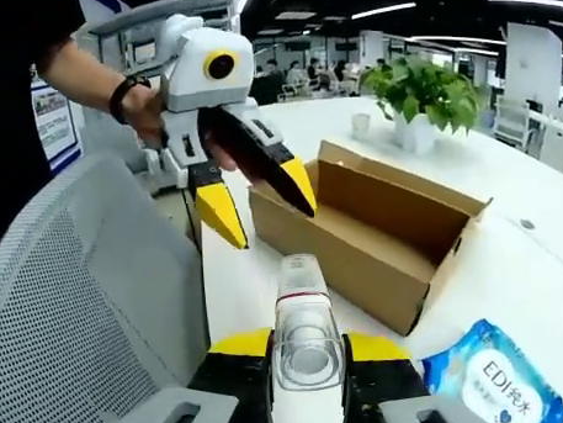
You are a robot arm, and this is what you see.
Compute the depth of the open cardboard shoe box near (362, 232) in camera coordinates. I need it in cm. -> Roughly 41.0 centimetres.
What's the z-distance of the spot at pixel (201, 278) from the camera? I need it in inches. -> Looks like 15.0 inches.
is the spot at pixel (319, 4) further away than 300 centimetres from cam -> Yes
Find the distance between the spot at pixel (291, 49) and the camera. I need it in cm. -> Maybe 536.2 centimetres.
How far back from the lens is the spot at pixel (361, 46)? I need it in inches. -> It's 201.5 inches away.
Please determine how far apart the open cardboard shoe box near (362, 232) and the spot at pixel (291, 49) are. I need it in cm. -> It's about 628.7 centimetres.
